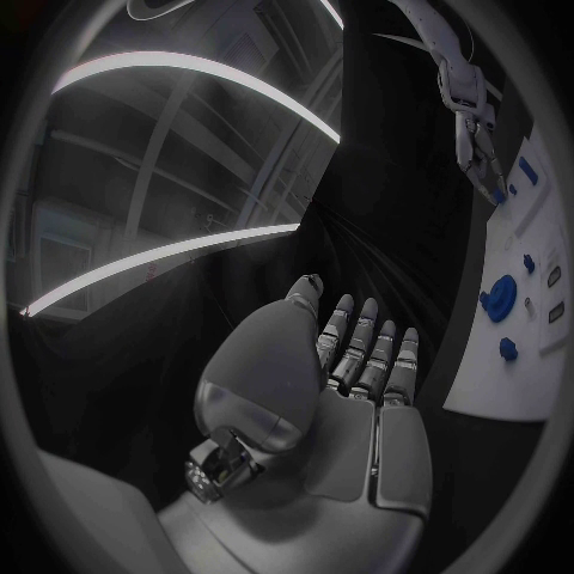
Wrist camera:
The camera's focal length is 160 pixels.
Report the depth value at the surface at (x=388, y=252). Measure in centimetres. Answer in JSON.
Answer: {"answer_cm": 120.9}
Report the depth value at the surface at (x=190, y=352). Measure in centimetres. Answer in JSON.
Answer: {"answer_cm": 58.1}
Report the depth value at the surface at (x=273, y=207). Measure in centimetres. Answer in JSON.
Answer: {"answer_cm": 337.6}
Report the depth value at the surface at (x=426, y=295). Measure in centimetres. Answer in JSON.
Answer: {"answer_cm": 96.7}
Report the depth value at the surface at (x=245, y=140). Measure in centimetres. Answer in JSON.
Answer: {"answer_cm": 213.0}
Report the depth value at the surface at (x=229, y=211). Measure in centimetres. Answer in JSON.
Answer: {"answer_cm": 273.3}
